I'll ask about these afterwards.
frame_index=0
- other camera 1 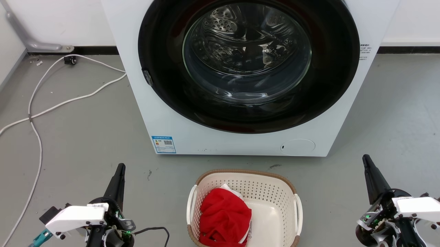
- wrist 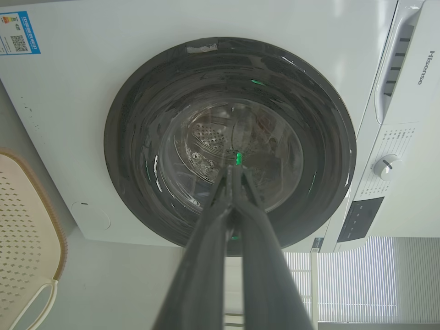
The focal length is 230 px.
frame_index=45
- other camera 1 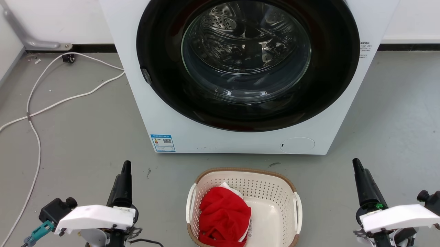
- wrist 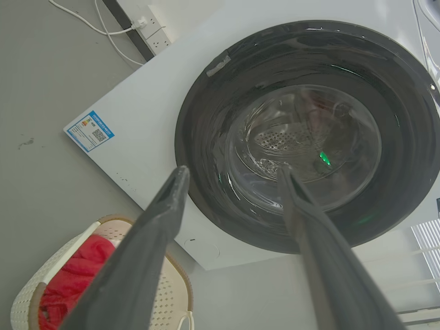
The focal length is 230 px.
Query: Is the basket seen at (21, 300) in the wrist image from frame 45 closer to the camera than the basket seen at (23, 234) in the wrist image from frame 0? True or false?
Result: True.
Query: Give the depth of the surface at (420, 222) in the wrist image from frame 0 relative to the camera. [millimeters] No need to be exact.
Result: Roughly 633mm.
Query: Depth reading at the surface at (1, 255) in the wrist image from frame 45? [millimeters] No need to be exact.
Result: Roughly 408mm.
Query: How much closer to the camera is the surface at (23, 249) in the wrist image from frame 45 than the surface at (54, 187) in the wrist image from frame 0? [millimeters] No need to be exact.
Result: 187mm.
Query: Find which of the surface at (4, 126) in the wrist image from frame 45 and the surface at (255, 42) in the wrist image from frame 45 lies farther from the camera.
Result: The surface at (4, 126) in the wrist image from frame 45.
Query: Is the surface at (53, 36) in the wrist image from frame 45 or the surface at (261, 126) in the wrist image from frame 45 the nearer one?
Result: The surface at (261, 126) in the wrist image from frame 45.
